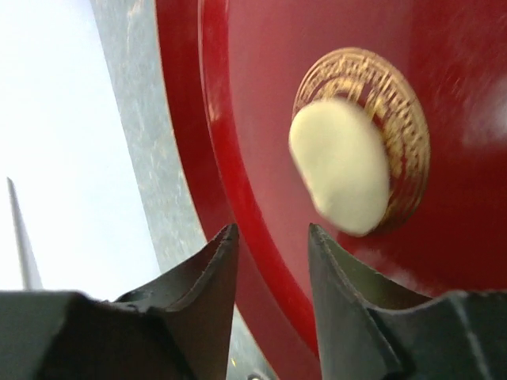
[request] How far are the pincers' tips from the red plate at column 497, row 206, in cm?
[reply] Roughly 8.5cm.
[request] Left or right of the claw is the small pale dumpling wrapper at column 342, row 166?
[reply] Right.
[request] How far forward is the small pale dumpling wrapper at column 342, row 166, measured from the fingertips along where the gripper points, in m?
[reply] Roughly 0.008m.
